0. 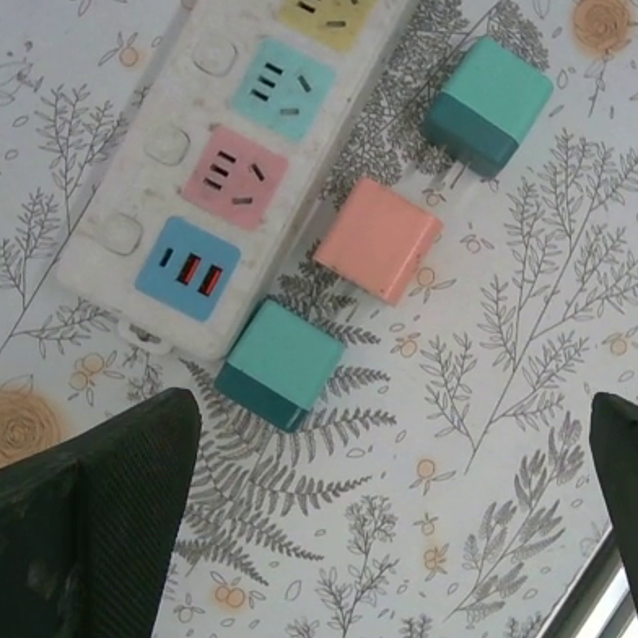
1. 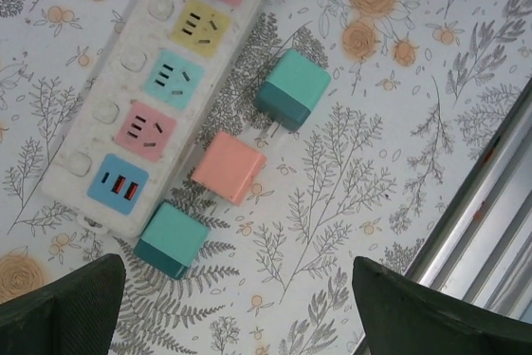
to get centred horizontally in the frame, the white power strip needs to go right.
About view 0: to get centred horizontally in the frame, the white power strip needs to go right.
